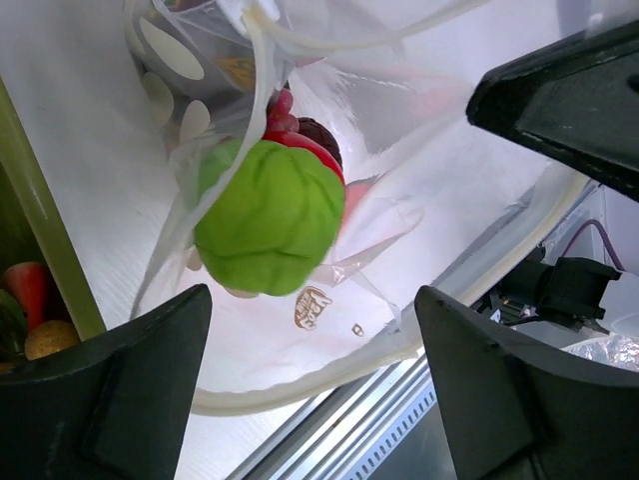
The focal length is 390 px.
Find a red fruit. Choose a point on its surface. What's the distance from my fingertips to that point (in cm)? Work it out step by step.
Where the fingertips would meet: at (316, 294), depth ≈ 14.9 cm
Red fruit: at (25, 280), depth ≈ 20.1 cm
Ahead = object depth − fingertip depth = 20.1 − 14.9 = 5.2 cm
Right of the fingertips ≈ -15.2 cm
Down from the fingertips ≈ 0.0 cm
Distance = √(ahead² + right² + down²) = √(5.2² + (-15.2)² + 0.0²) = 16.1 cm
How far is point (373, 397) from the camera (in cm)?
47.9
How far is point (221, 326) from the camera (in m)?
0.349
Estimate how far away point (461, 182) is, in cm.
49.1
